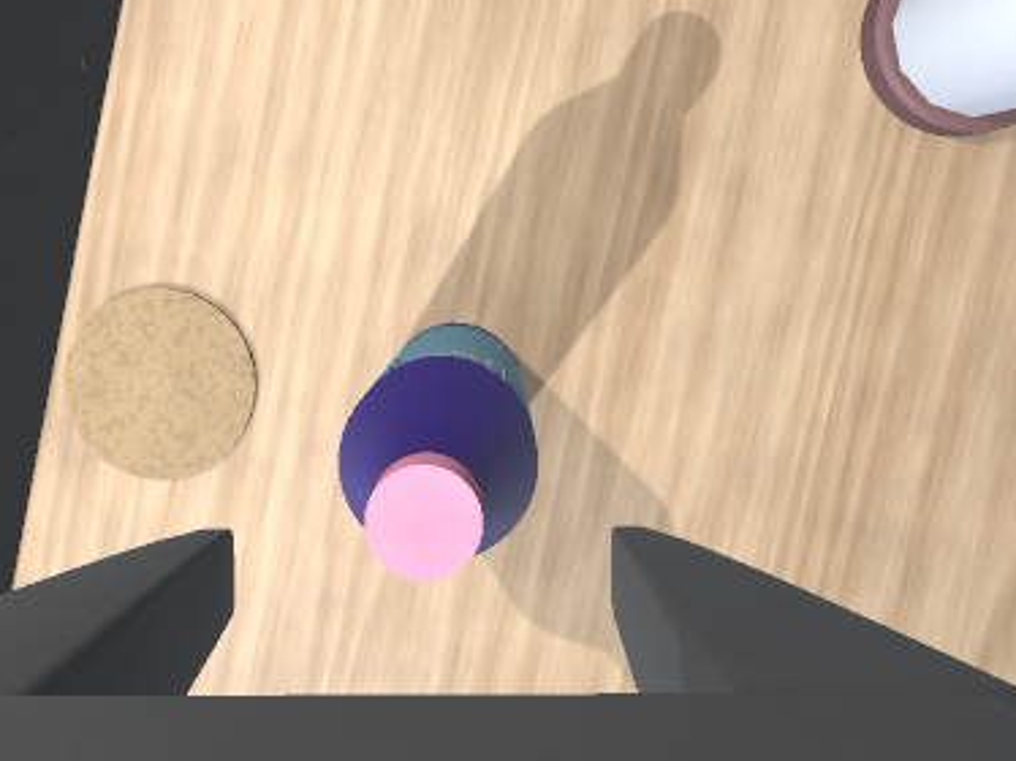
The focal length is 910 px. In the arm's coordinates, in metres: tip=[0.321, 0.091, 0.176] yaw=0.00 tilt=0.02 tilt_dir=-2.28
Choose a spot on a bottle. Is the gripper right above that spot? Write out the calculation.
Bottle: pixel (449, 422)
Spot straight below the gripper: (451, 431)
Offset right in the picture ≈ 0.000 m
Offset up in the picture ≈ 0.002 m
Picture right, in the arm's axes = (cos(yaw), sin(yaw)) = (cos(0.00), sin(0.00)) = (1.000, 0.000)
Picture up, in the arm's axes = (-sin(yaw), cos(yaw)) = (0.000, 1.000)
Move = offset right × picture right + offset up × picture up = 0.000 × (1.000, 0.000) + 0.002 × (0.000, 1.000) = (0.000, 0.002) m
New position = tip + move = (0.321, 0.091) + (0.000, 0.002) = (0.321, 0.093) m
Length of the move = √(0.000² + 0.002²) = 0.002 m
Lined up (within 0.02 m)? 0.002 < 0.02, so yes
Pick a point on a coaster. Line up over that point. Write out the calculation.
Coaster: pixel (161, 384)
Spot straight below the gripper: (451, 431)
Offset right in the picture ≈ -0.145 m
Offset up in the picture ≈ -0.012 m (measured in the arm's xy plane; from this camera angle, the point appears above the landing spot)
Picture right, in the arm's axes = (cos(yaw), sin(yaw)) = (cos(0.00), sin(0.00)) = (1.000, 0.000)
Picture up, in the arm's axes = (-sin(yaw), cos(yaw)) = (0.000, 1.000)
Move = offset right × picture right + offset up × picture up = -0.145 × (1.000, 0.000) + (-0.012) × (0.000, 1.000) = (-0.145, -0.012) m
New position = tip + move = (0.321, 0.091) + (-0.145, -0.012) = (0.176, 0.079) m
Length of the move = √((-0.145)² + (-0.012)²) = 0.145 m
Lined up before moving (within 0.02 m)? 0.145 ≥ 0.02, so no
